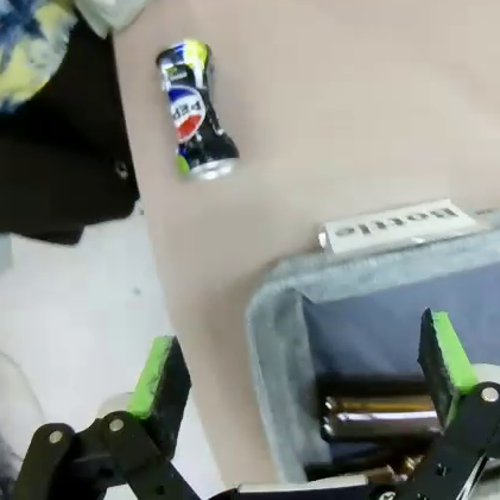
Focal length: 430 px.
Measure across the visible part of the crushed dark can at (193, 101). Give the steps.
Actual span ≈ 12.0 cm
Endpoints: (179, 43), (213, 178)
Span in the image = √((213 − 179)² + (178 − 43)²) = 139 px
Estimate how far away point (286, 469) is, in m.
0.290
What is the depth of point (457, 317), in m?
0.357
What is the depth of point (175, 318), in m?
0.378
